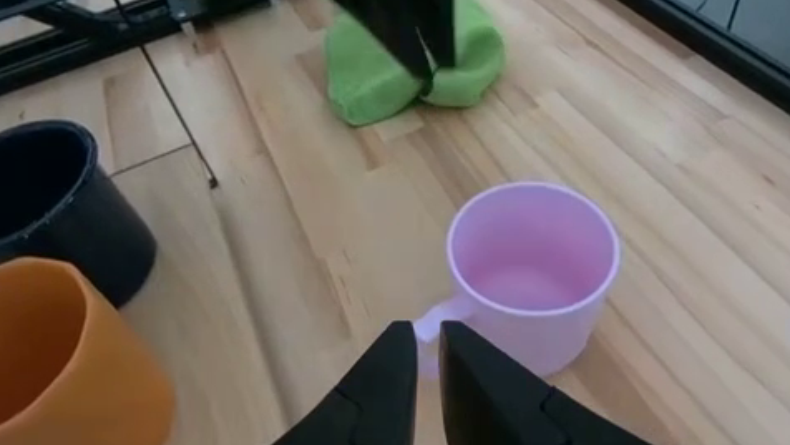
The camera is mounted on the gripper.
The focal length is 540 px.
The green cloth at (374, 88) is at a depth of 48 centimetres.
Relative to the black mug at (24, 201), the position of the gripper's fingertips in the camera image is lower.
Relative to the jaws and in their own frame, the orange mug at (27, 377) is 20 centimetres to the left, 11 centimetres down and 14 centimetres forward.
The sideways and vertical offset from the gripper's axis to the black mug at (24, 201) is 25 centimetres to the left and 4 centimetres down.
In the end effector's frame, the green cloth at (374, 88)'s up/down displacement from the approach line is 2 centimetres up.
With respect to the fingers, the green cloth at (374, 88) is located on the left.
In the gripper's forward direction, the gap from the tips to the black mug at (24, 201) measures 24 centimetres.
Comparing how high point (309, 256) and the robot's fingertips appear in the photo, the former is higher.
